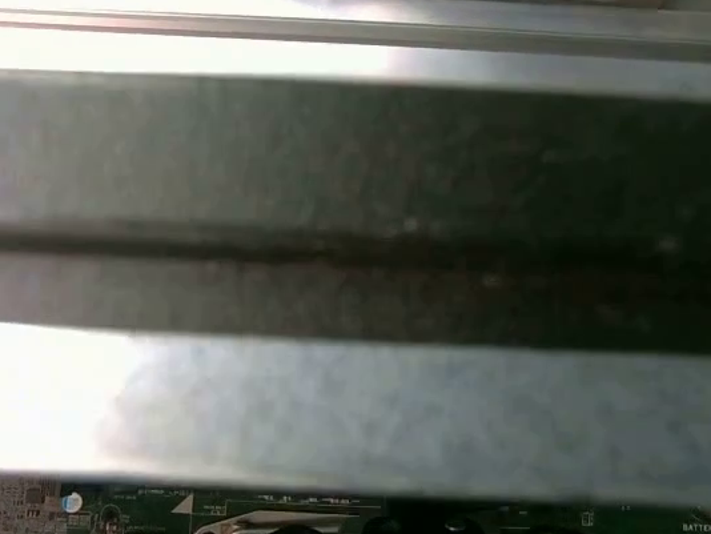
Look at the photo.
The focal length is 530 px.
Kindly provide the distance between point 401,36 and point 603,61. I need it in metres.
=> roughly 0.082 metres
Kindly provide the distance between point 546,63 and point 483,40. I need it in metres.
=> roughly 0.027 metres
Kindly provide the distance between point 709,1 and point 317,0. I need it in metres.
=> roughly 0.160 metres
Point 401,36: more than 0.3 metres from the lens or not?
=> no
What's the depth of point 483,40 in this frame? I need it in metres.
=> roughly 0.213 metres
distance from camera to point 603,61? I need it in metres.
=> roughly 0.210 metres
What's the distance from my viewpoint to point 709,1? I need it in metres.
=> roughly 0.213 metres
